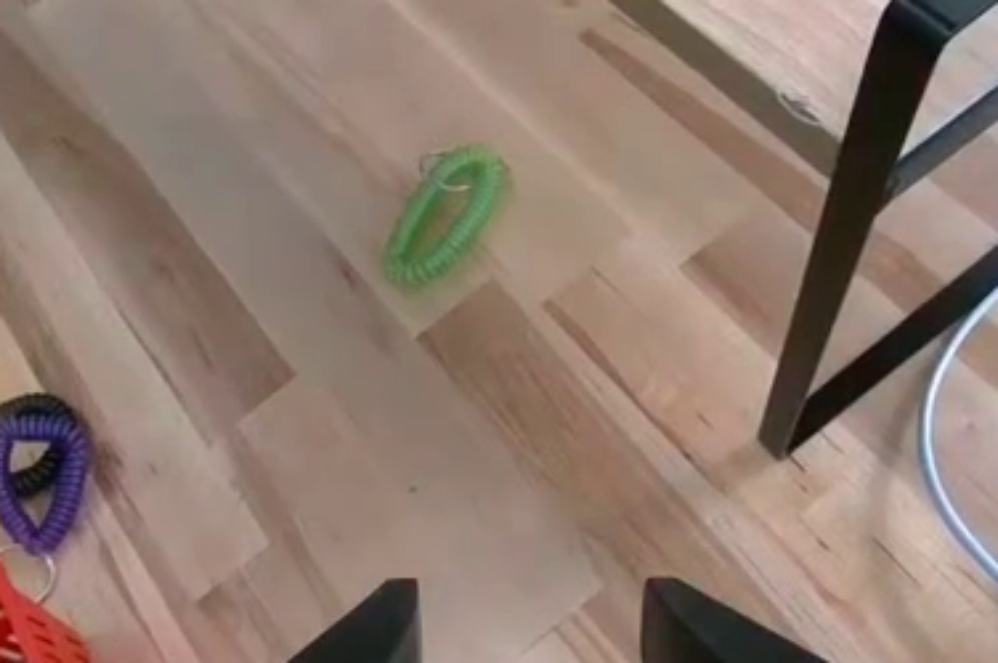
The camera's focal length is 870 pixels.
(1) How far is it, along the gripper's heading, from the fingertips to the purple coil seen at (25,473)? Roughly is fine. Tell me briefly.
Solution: 0.22 m.
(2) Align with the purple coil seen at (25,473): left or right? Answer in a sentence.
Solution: I'm going with left.
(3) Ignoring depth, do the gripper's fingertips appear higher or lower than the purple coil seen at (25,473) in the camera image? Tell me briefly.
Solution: The gripper's fingertips are lower in the camera image.
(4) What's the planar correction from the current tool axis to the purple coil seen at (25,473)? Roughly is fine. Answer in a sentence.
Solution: It's 0.18 m to the left and 0.07 m down in the gripper's frame.
